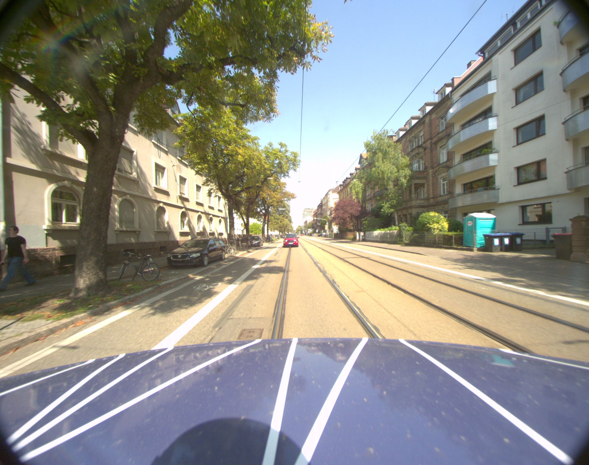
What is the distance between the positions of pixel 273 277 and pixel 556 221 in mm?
18147

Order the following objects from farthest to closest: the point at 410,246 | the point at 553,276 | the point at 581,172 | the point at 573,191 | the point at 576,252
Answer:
the point at 410,246 > the point at 573,191 > the point at 581,172 > the point at 576,252 > the point at 553,276

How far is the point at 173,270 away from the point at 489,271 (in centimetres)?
1388

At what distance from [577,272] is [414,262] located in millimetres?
5014

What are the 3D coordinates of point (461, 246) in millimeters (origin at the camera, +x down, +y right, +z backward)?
(824, 11265, -14024)

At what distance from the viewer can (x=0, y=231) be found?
651cm

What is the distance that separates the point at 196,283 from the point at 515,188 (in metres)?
21.7

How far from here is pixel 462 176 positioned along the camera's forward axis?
19.5 m

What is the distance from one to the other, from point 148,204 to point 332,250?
1436 cm

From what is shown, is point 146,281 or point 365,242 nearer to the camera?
point 146,281

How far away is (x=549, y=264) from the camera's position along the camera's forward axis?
8.25 meters

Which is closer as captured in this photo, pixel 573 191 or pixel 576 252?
pixel 576 252

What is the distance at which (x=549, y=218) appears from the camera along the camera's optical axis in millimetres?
16179

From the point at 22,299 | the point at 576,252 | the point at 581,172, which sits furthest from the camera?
the point at 581,172

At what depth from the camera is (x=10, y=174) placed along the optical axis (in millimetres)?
6886

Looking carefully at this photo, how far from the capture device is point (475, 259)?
10623 mm

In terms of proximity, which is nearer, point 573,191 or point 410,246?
point 573,191

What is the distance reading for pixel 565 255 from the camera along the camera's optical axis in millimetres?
8245

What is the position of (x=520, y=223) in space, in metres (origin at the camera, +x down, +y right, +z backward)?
(-0.86, 16.49, -15.20)

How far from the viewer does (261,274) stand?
8.55 metres

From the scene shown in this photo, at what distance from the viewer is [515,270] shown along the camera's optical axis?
8.00 metres

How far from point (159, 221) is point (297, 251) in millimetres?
10707

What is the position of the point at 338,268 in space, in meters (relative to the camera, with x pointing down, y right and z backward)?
(1.53, 1.94, -9.27)
